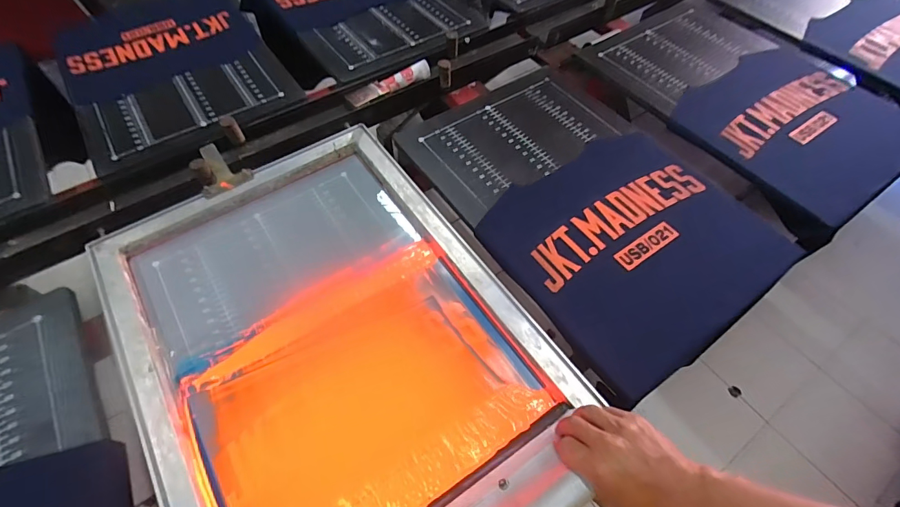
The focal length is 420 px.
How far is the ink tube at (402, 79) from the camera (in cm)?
85.4
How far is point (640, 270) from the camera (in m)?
0.659
